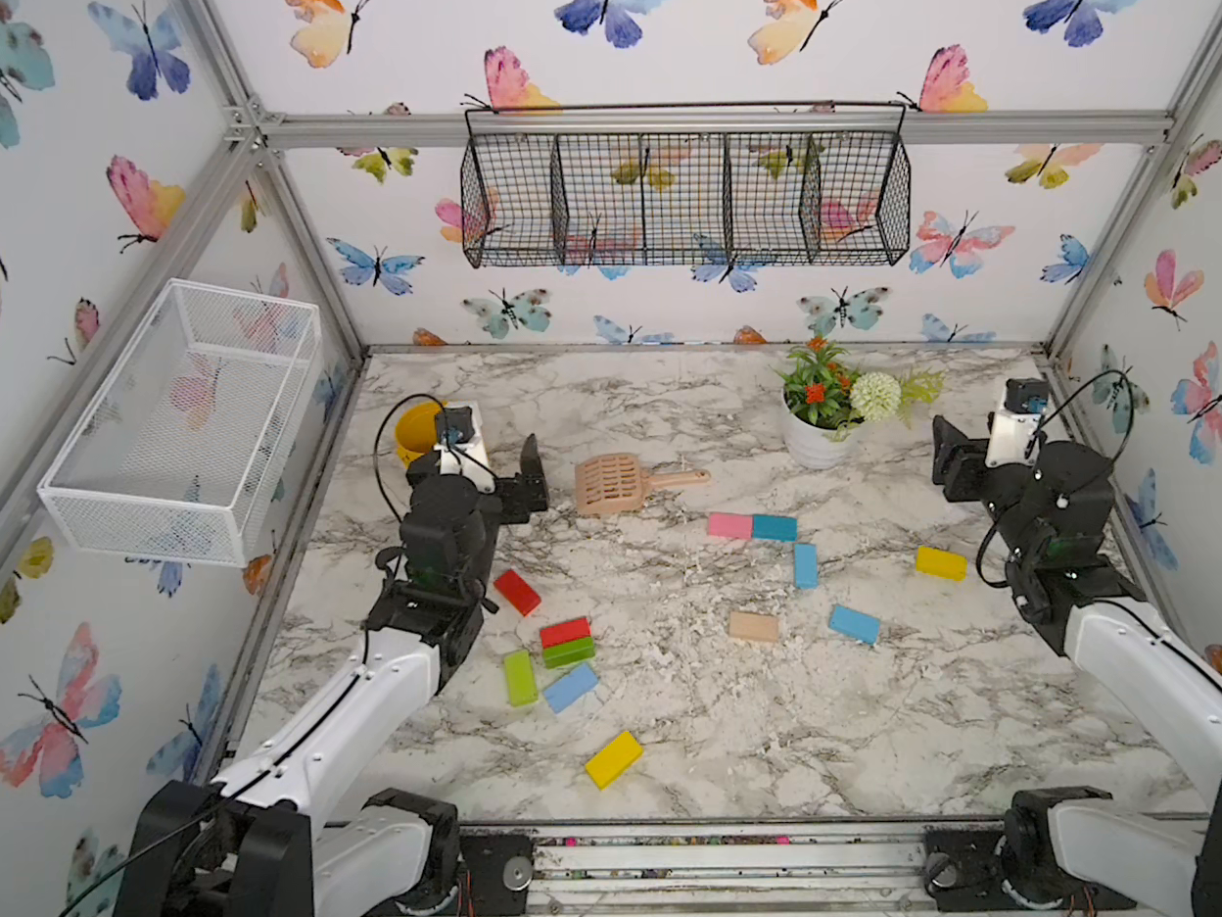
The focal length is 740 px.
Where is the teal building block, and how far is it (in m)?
(861, 625), 0.919 m
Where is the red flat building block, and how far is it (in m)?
(574, 628), 0.927 m
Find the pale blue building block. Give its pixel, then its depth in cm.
(571, 687), 87.6 cm
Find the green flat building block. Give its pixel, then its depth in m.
(579, 649), 0.878 m
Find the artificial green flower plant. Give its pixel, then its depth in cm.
(822, 395), 96.7 cm
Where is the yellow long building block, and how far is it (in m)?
(614, 758), 0.826 m
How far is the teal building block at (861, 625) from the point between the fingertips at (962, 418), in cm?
28.6
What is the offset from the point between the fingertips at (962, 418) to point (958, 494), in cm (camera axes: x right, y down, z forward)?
-3.0, 7.9, -6.6
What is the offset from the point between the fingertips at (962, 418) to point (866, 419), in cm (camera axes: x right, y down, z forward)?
-7.3, 0.1, 13.4
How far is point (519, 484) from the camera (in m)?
0.734
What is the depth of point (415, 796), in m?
0.698
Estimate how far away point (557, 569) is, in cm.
98.0
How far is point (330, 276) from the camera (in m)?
1.148
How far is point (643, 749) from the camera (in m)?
0.831
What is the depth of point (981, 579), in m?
0.752
